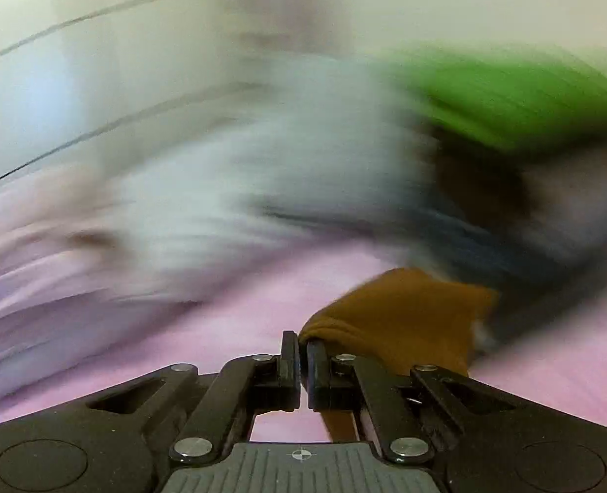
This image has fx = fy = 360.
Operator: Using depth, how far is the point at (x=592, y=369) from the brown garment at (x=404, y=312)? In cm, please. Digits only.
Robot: 29.1
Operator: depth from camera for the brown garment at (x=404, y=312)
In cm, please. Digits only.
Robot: 13.9
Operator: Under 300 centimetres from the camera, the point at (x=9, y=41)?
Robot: yes
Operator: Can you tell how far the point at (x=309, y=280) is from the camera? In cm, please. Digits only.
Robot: 50.4
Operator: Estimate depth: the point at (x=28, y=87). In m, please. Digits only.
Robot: 1.337
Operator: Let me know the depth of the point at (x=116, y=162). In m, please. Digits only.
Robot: 1.707
